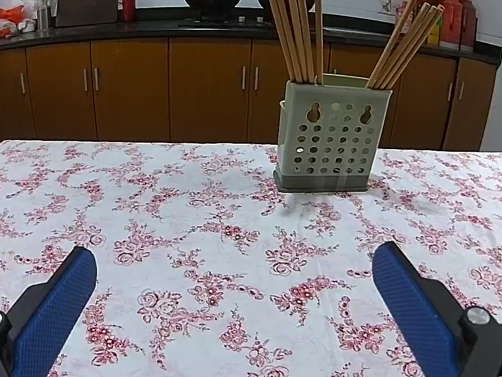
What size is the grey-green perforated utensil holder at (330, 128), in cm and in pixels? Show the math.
Physical size ≈ 15.5 cm
Edges: (327, 190), (338, 74)
Apparent size = √((338 − 327)² + (190 − 74)²) = 117 px
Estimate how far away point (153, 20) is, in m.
1.804
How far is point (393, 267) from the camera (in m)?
0.097
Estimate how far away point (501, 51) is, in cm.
149.5
